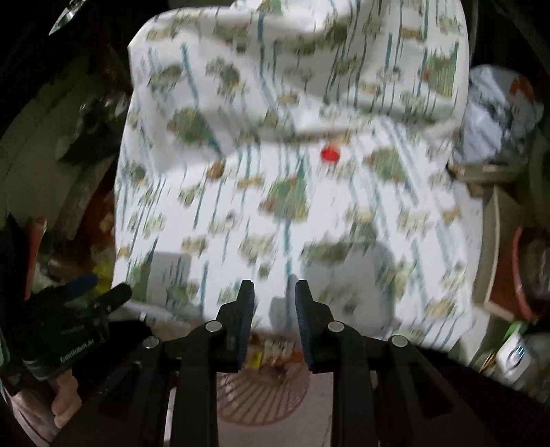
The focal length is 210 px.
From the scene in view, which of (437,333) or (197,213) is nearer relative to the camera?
(437,333)

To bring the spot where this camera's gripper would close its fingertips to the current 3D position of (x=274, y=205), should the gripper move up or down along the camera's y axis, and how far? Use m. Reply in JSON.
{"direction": "up", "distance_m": 0.070}

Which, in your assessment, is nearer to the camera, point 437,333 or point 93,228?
point 437,333

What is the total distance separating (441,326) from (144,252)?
44.2cm

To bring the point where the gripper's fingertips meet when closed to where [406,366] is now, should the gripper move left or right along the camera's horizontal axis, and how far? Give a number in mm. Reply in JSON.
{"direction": "right", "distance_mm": 45}

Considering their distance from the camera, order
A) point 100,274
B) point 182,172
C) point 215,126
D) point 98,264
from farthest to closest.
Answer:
point 98,264
point 100,274
point 182,172
point 215,126

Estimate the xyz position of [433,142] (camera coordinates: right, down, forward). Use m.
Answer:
(0.293, -0.165, 0.283)

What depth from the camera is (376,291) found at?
0.202m

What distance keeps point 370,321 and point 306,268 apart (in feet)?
0.304

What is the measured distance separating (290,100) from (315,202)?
15.8 cm

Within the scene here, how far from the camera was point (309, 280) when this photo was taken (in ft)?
0.736

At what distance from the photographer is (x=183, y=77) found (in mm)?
189

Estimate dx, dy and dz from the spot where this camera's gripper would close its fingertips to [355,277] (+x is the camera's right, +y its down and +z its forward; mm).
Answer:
(86, 14, 85)

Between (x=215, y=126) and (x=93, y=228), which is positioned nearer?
(x=215, y=126)

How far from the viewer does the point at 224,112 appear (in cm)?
24.2

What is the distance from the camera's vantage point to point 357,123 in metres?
0.293

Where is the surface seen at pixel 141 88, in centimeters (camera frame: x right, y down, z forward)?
(-17.7, -18.9, 18.9)

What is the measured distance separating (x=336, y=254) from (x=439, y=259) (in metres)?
0.133

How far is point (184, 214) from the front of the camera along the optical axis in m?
0.305

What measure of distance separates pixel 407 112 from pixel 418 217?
0.186 meters

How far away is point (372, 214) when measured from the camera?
0.795 ft

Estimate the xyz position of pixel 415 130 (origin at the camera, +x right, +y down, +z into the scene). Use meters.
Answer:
(0.239, -0.172, 0.270)

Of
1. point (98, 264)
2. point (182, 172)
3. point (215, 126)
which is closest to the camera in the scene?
point (215, 126)

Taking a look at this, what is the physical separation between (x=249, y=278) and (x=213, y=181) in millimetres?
172

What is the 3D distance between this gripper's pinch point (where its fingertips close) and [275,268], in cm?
10.9

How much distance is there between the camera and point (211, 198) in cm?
30.6

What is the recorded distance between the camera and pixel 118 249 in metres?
0.311
